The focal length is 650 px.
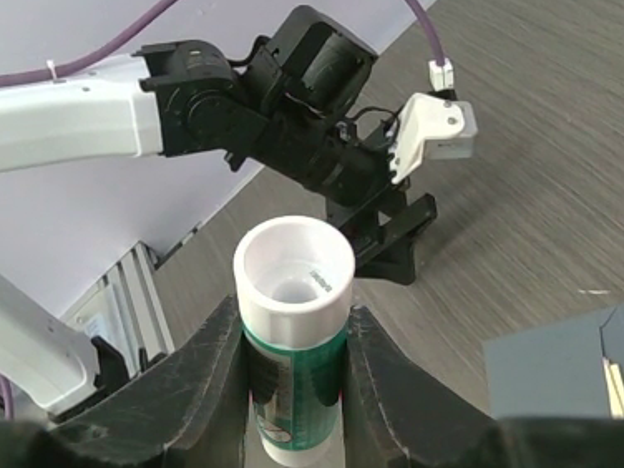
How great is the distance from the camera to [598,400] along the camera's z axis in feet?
1.52

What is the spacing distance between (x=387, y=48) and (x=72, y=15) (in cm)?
37.0

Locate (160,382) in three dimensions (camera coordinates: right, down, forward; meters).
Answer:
(-0.022, 0.022, 0.094)

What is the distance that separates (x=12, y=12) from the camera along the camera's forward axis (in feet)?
2.25

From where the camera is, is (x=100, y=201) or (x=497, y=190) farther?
(x=100, y=201)

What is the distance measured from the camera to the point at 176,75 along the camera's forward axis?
0.44m

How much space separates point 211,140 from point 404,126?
15.4cm

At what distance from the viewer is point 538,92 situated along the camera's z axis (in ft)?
2.07

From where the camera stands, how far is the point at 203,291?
78.7 cm

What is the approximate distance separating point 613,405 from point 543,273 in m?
0.12

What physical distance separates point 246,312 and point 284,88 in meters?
0.37

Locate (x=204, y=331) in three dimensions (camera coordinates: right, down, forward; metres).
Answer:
(-0.020, 0.018, 0.120)

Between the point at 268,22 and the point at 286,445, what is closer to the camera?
the point at 286,445

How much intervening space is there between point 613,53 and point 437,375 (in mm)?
341

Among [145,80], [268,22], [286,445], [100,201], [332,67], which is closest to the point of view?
[286,445]

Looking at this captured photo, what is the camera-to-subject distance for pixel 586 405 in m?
0.47

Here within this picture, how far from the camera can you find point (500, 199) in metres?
0.60

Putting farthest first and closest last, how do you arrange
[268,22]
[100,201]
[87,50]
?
[100,201] > [268,22] > [87,50]

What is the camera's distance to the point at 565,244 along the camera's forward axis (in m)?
0.54

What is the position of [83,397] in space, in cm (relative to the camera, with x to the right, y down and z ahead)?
(-20.6, 14.8, 58.3)

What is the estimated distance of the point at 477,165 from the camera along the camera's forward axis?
634 mm

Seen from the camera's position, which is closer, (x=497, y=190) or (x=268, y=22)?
(x=497, y=190)

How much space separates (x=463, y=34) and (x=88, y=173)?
0.49 m
